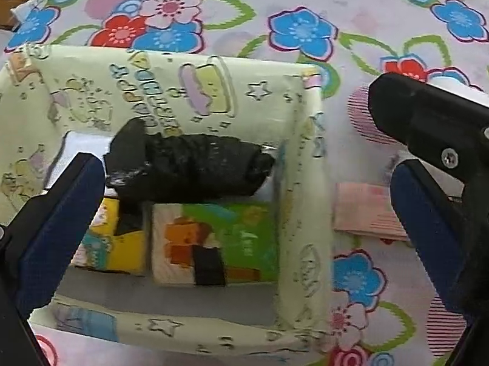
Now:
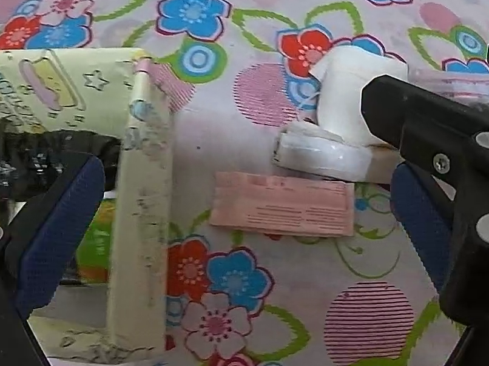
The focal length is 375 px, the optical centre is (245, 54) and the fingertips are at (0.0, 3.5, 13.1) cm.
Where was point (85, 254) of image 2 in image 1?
[232, 255]
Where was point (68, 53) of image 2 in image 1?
[234, 61]
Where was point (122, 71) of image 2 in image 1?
[287, 84]
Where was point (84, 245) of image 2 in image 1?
[230, 246]
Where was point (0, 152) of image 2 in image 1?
[142, 153]
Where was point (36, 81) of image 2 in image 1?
[193, 85]
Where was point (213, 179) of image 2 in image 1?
[336, 188]
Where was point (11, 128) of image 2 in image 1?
[144, 129]
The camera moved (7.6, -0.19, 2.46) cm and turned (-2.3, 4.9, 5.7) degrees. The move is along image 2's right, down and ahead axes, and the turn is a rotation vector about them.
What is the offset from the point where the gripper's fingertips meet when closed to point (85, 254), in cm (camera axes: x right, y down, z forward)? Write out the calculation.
Same point in image 1: (232, 255)
Lens distortion: too large to triangulate
Depth by eye: about 17.3 cm
Right of the camera: about -8.9 cm
Down from the camera: about 11.2 cm
Offset = (right, down, depth) - fingertips = (-8.9, 11.2, 17.3) - (0.0, 3.5, 13.1) = (-8.9, 7.7, 4.2) cm
Between the fingers? no
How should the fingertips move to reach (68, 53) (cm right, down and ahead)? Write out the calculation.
Same point in image 1: (234, 61)
Lens distortion: too large to triangulate
Depth by eye: about 19.2 cm
Right of the camera: about -9.8 cm
Down from the camera: about -0.1 cm
Offset = (right, down, depth) - fingertips = (-9.8, -0.1, 19.2) - (0.0, 3.5, 13.1) = (-9.8, -3.6, 6.1) cm
Between the fingers? no
